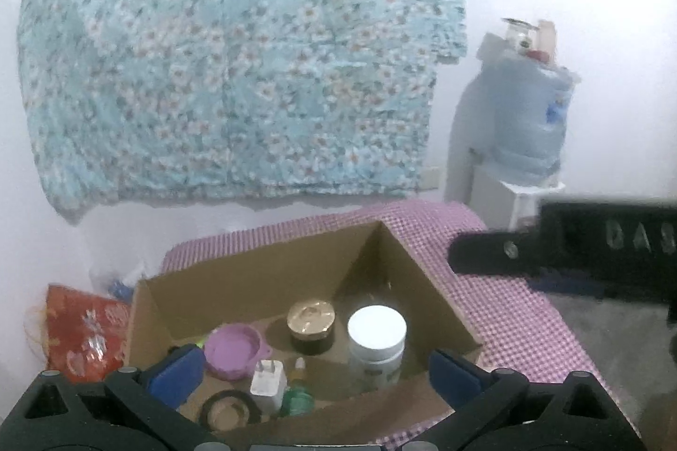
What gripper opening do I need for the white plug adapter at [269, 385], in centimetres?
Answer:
3.5 cm
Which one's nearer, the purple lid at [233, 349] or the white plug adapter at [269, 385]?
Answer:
the white plug adapter
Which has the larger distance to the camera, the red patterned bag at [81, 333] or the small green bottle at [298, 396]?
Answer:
the red patterned bag
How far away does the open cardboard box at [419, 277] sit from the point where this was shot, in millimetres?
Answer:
350 mm
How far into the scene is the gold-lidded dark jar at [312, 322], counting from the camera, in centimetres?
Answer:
39.4 cm
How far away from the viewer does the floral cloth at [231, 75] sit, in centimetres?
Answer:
82.6 cm
